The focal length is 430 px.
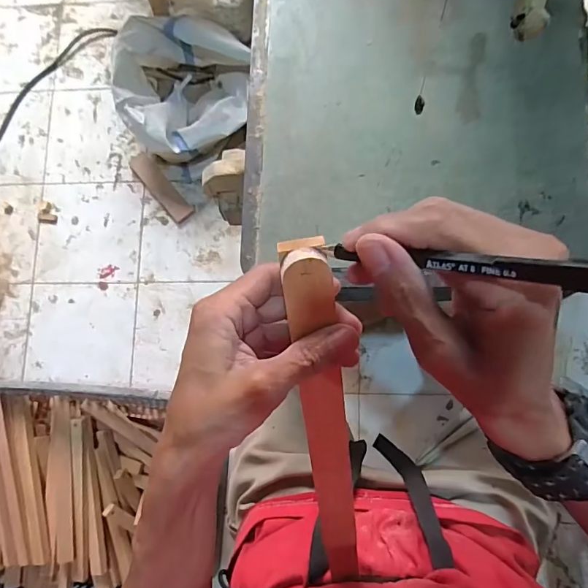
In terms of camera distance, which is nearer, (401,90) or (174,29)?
(401,90)

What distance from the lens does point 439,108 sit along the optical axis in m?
0.508

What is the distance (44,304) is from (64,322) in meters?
0.081

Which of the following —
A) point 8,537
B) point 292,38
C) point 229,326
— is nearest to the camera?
point 229,326

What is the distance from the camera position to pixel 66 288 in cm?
122.2

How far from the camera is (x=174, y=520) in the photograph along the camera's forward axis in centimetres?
22.7

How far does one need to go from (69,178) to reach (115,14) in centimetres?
55.0

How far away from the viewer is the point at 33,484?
745 mm

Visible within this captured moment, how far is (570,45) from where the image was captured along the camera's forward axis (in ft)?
1.708

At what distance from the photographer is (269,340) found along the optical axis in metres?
0.262

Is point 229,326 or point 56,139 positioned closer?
point 229,326

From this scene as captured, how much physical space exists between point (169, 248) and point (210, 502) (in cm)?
106.6

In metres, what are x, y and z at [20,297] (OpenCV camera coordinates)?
(-0.768, 0.025, 1.215)

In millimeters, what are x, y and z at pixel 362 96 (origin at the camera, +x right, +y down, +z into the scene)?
(74, -206, 519)

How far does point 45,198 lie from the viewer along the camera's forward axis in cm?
131.2

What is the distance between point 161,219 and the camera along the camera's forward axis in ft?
4.119

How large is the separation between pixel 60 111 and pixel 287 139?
46.79 inches

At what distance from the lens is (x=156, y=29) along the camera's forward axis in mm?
1254

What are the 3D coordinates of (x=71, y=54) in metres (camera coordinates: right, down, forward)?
(-0.685, -0.705, 1.465)

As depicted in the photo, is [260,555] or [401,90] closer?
[260,555]

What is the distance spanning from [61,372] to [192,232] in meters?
0.526

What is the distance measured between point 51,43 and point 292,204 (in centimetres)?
141.6

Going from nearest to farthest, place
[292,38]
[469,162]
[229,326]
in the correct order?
[229,326] < [469,162] < [292,38]
